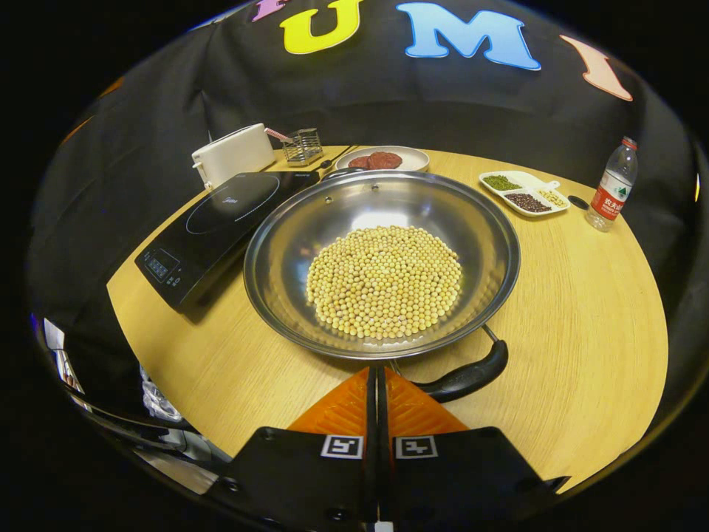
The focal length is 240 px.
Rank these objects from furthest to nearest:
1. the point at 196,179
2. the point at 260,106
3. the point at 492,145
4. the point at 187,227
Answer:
the point at 196,179 > the point at 260,106 > the point at 492,145 > the point at 187,227

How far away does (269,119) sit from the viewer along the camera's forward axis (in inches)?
27.11

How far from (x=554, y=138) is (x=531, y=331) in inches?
23.23

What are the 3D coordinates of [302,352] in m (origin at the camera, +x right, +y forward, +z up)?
(-0.054, 0.219, -0.097)

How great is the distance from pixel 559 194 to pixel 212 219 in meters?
0.661

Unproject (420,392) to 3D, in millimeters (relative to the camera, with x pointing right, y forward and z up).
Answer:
(33, 105, -76)

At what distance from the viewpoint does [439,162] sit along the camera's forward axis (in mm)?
510

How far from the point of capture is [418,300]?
22.7cm

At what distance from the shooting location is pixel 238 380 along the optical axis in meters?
0.199

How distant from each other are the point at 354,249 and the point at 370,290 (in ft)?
0.222

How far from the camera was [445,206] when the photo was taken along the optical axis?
0.889 feet

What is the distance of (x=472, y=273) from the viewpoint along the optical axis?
22.3 cm

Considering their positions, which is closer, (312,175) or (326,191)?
(326,191)

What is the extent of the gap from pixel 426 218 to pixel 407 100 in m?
0.504

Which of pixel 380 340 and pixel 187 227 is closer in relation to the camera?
pixel 380 340

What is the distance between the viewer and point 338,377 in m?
0.197

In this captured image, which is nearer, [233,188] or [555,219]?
[555,219]

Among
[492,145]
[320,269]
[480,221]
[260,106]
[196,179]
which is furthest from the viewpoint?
[196,179]

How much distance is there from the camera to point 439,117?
500 millimetres

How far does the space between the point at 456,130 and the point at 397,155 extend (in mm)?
213

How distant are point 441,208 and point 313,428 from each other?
28.5 cm

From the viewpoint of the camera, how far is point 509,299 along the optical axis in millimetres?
221

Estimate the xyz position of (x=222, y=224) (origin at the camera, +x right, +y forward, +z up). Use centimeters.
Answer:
(-21.0, 32.9, 7.5)
